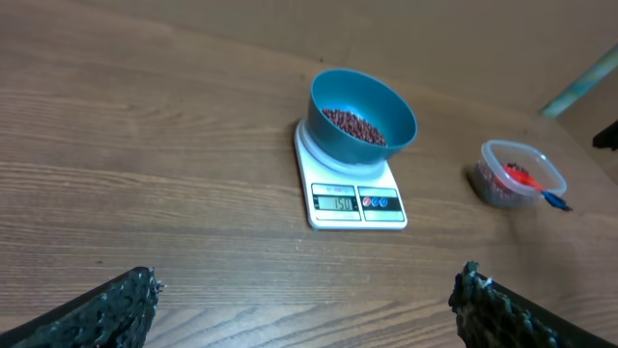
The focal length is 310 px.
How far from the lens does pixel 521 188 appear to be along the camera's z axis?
0.51 metres

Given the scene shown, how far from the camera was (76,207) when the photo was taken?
0.33m

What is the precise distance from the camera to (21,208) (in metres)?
0.31

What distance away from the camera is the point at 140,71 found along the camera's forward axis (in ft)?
1.62

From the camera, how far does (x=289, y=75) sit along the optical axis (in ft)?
2.05

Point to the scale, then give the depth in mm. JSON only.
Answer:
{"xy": [348, 198], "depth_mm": 444}

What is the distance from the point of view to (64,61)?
1.488 feet

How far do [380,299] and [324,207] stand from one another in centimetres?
13.3

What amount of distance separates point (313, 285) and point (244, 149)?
21.7cm

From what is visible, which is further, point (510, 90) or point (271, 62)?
point (510, 90)

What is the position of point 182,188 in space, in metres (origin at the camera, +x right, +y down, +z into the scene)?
(-0.158, 0.016, 0.388)

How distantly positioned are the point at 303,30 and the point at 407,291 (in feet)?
1.75

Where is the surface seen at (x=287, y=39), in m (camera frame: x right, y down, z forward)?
(-0.049, -0.287, 0.661)

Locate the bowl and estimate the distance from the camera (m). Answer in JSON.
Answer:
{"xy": [362, 121], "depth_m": 0.520}

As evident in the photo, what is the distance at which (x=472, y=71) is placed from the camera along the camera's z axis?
79.2 centimetres

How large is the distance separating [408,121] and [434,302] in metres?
0.26

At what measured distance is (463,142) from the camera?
0.69 m

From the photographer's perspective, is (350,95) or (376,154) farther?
(350,95)

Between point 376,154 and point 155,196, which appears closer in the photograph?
point 155,196
